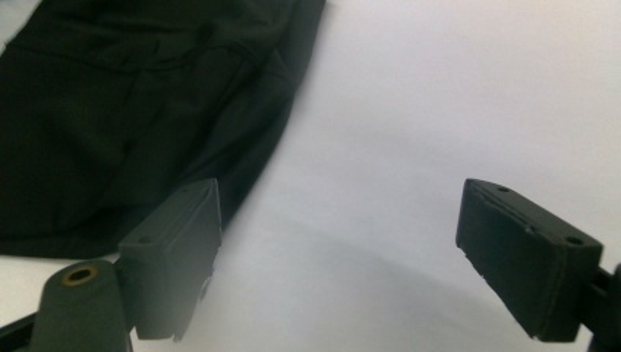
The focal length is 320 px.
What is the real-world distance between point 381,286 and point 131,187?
135mm

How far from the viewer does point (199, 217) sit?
3.19 inches

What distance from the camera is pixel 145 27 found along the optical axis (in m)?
0.245

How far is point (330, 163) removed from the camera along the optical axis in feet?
0.550

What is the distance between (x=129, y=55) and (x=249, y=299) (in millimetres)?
202

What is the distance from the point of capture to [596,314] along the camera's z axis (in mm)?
61

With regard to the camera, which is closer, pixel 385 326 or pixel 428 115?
pixel 385 326

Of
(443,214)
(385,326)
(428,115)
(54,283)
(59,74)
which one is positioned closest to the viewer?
(54,283)

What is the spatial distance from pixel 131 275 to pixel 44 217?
14.6 centimetres

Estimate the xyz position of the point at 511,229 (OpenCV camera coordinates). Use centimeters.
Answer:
(4.8, 1.3, 7.5)

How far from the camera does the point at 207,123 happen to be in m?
0.187

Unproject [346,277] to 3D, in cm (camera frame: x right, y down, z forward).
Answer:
(1.5, 4.3, 13.4)

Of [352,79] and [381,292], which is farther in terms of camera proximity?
[352,79]

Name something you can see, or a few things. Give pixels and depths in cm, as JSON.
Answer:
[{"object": "cloth", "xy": [138, 110], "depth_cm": 20.1}]

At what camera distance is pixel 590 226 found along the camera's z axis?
0.138 m

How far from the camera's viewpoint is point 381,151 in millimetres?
170

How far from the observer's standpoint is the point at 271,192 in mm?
160

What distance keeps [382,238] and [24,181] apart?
19.9 centimetres
